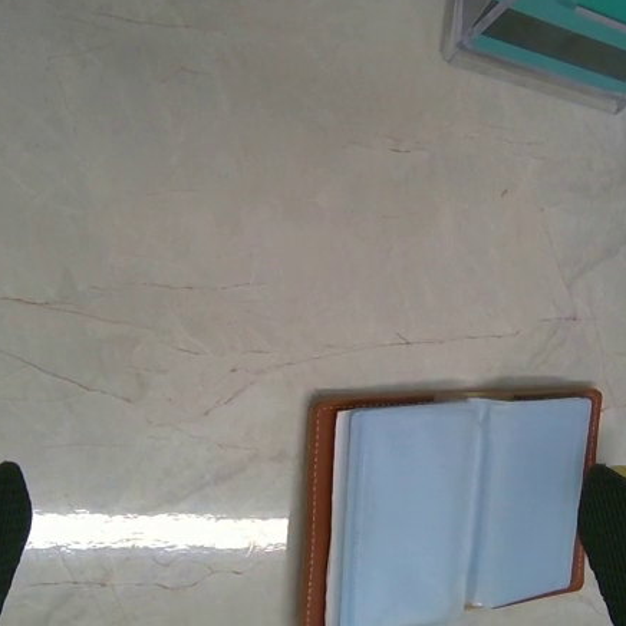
[request] What's the left-right, up-down, front-back correction to get the jaws on the card holder near (x=465, y=504)? A rough figure will do. Reply in plain English.
[reply] Approximately 73 millimetres to the right, 123 millimetres down and 110 millimetres forward.
